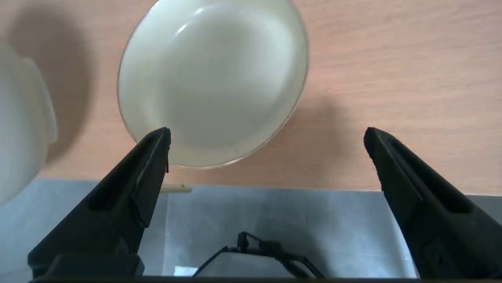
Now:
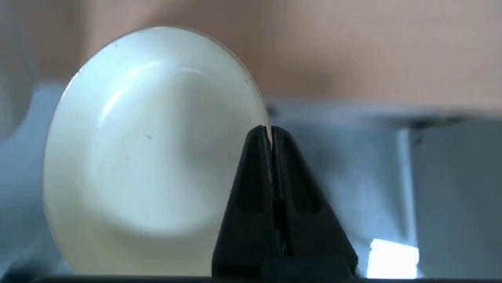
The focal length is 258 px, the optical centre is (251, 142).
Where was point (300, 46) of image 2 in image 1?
[296, 138]
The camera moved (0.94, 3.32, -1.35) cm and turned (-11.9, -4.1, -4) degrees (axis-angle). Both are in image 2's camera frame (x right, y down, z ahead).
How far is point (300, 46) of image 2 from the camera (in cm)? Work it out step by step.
Same point in image 1: (296, 138)
Lens distortion: small
Corrected for the turn = (296, 138) rotated by (11.9, 4.1, 4) degrees = (319, 87)
Disparity in y = 87 - 46 = 41 px
Pixels from centre = 87 - 142 = -55 px
Depth = (focal length * move down - pixels from centre * move ahead) / disparity = (258 * 3.32 - (-55) * (-1.35)) / 41 = (856.56 - 74.25) / 41 = 782.31 / 41 = 19.1 cm
